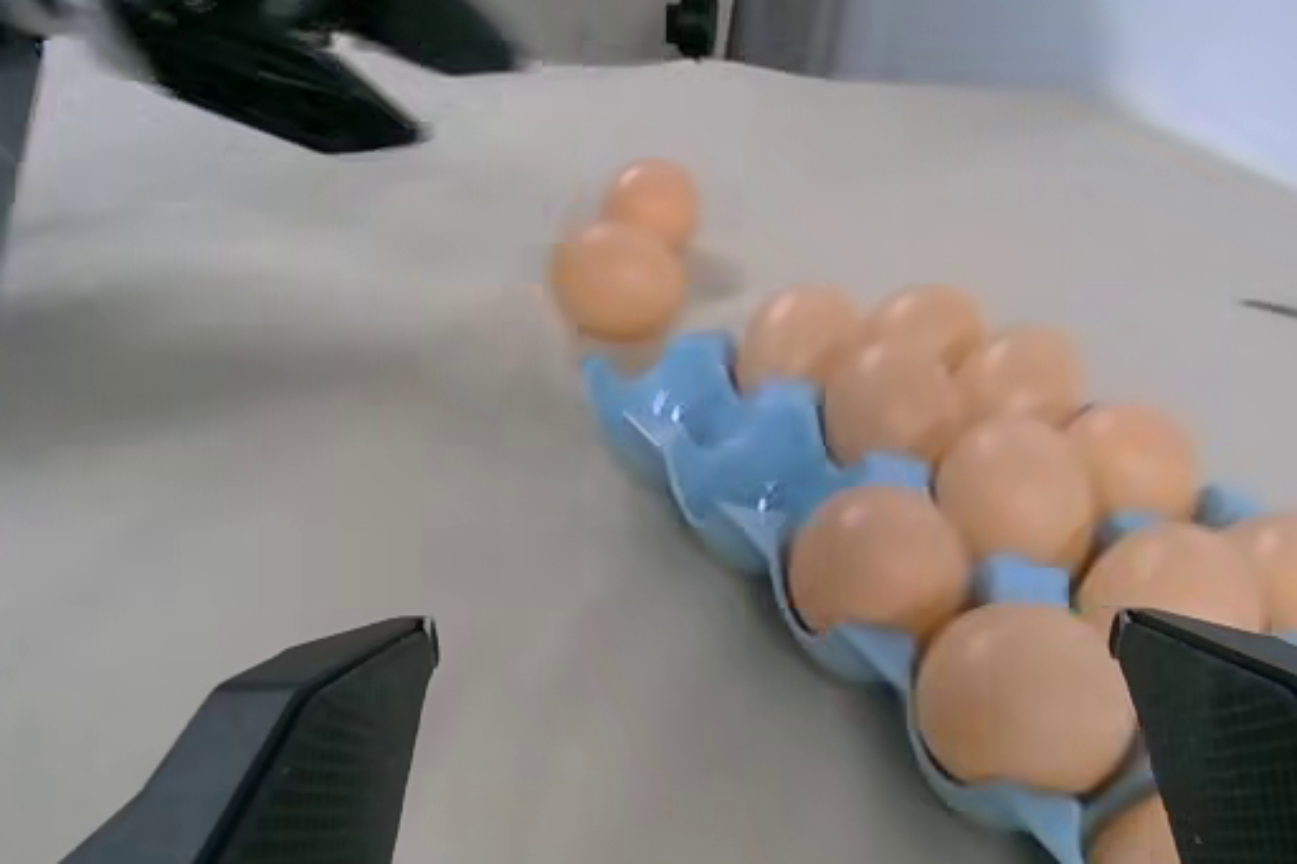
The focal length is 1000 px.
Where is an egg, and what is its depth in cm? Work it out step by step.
Location: (1024, 700)
Endpoints: (1016, 782), (1036, 606)
Span in the image = √((1036 - 1016)² + (782 - 606)²) = 177 px
Actual span ≈ 3.5 cm
Distance from the camera = focal length × actual span / span in the image = 1000 × 3.5 / 177 = 19.8 cm
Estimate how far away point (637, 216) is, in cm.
41.5
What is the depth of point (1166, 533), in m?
0.224
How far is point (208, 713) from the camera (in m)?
0.072
